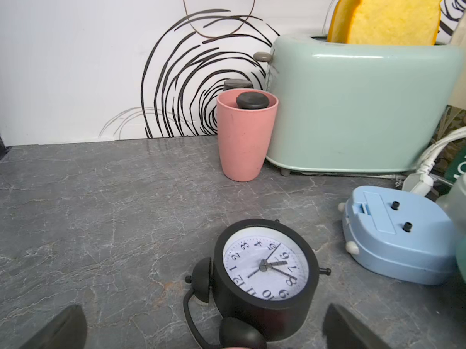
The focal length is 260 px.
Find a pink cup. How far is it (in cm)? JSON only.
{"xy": [245, 126], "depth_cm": 30.9}
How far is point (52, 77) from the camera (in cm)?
45.3
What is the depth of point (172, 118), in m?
0.51
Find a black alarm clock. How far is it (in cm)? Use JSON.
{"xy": [261, 276], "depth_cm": 21.5}
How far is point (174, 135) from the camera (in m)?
0.53
